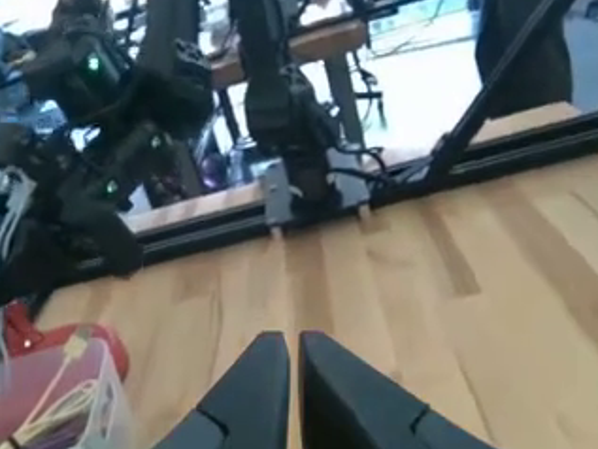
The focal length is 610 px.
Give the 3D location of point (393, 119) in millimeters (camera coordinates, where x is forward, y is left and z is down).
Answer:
(3278, -479, -540)

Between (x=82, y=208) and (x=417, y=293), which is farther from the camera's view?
(x=417, y=293)

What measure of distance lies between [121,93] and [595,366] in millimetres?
407

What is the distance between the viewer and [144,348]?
59.9 centimetres

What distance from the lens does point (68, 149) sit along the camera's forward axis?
1.512 ft

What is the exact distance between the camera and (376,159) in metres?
0.79

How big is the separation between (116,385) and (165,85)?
0.803 ft

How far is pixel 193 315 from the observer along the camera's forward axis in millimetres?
633

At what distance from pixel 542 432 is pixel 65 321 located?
519mm

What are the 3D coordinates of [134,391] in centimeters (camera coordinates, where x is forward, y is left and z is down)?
(53.9, 15.0, 15.2)

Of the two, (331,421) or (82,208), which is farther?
(82,208)

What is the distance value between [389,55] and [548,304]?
3.69 meters

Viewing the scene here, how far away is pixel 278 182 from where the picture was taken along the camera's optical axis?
817 millimetres

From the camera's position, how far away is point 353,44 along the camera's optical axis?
6.323ft

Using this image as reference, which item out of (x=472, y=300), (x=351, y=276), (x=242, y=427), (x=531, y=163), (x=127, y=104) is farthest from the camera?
(x=531, y=163)

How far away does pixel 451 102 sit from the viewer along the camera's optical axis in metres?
3.27

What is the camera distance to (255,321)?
592 mm

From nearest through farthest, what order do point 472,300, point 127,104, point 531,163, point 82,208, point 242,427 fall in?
point 242,427 → point 82,208 → point 127,104 → point 472,300 → point 531,163

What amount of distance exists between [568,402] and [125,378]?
37.2 centimetres

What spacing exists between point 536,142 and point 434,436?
0.74m

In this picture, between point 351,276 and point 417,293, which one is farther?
point 351,276

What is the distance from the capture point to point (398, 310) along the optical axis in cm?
55.2

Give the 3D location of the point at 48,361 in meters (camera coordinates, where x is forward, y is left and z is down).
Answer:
(0.473, 0.204, 0.111)
